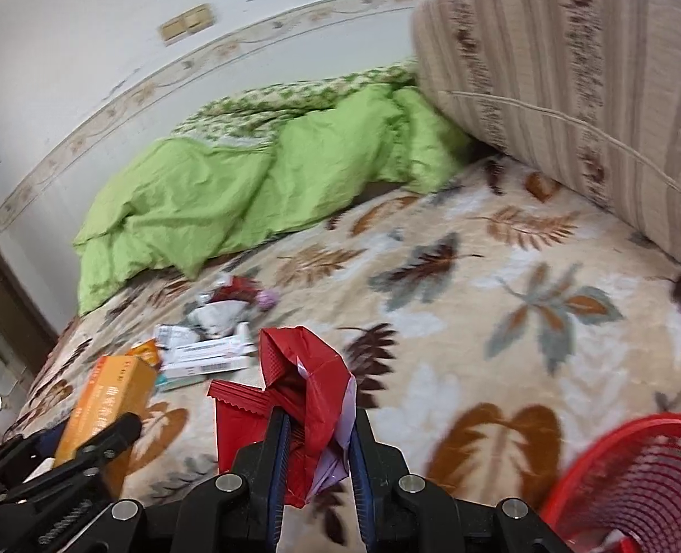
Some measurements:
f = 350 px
I want to know how far the surface at <406, 132> is from the camera. In millimeters, please. Use a full sentence. -> Looking through the camera, the surface at <406, 132> is about 757 mm away.
I want to know how far the surface at <74, 218> is from the camera. In millimeters, please. Use a full sentence. -> Looking through the camera, the surface at <74, 218> is about 962 mm away.
I want to know how far the surface at <595, 292> is from the camera. In millimeters, please. Use a full sentence. -> Looking through the camera, the surface at <595, 292> is about 294 mm away.
I want to know how far the surface at <574, 264> is from the camera. In millimeters, please. Use a full sentence. -> Looking through the camera, the surface at <574, 264> is about 345 mm away.
I want to know how far the surface at <358, 153> is from the camera. In millimeters, please. Use a full sentence. -> Looking through the camera, the surface at <358, 153> is about 719 mm away.
I want to know how far the surface at <453, 274> is from the camera. In millimeters, please. Use a full sentence. -> Looking through the camera, the surface at <453, 274> is about 415 mm away.
how far between the surface at <406, 132> and the surface at <358, 153>
In millimeters, please. Use a full sentence. -> Taking depth into account, the surface at <406, 132> and the surface at <358, 153> are 143 mm apart.
Distance from camera to the surface at <521, 255>: does it exceed 200 mm? -> yes
